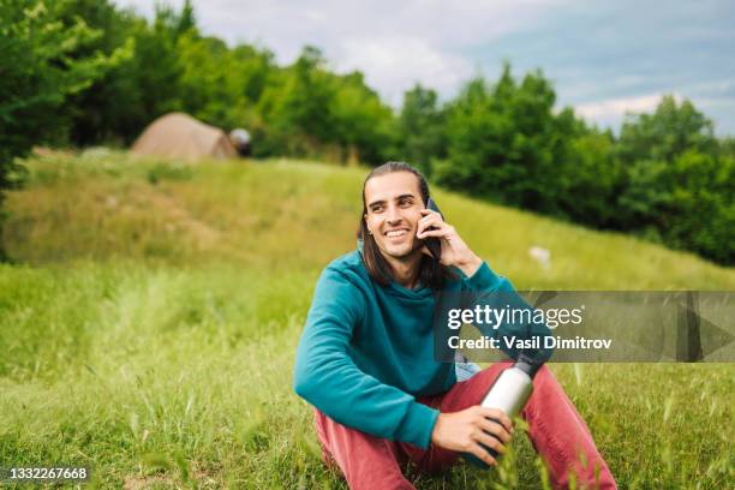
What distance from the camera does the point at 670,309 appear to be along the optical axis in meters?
4.07

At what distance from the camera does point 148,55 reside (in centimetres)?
2702

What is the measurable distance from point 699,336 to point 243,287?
5473 millimetres

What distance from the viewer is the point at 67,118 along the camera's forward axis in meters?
8.48

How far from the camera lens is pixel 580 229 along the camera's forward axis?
2330 centimetres

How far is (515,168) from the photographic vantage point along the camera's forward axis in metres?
31.1

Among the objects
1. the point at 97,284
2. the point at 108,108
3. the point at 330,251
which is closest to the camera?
the point at 97,284

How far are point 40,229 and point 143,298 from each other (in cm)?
544

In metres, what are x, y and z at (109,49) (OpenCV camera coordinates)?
(-9.27, -7.02, 21.28)

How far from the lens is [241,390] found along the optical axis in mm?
3449

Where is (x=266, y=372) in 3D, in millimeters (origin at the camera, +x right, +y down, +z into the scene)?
(-667, 841, 3889)

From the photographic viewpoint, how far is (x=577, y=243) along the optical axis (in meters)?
20.2

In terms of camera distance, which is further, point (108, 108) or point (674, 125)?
point (674, 125)

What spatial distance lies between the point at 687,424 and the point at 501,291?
1264 mm

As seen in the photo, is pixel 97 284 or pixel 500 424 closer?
pixel 500 424

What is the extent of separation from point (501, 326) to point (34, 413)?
2.48m

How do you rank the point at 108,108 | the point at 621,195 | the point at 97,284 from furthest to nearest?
the point at 621,195 > the point at 108,108 > the point at 97,284

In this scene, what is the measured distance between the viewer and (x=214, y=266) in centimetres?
989

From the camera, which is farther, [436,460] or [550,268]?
[550,268]

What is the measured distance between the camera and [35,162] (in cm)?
1523

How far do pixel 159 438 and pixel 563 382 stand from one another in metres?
2.37

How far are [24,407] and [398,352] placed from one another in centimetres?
215

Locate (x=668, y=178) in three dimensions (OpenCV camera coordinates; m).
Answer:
(20.28, -4.49, 39.88)
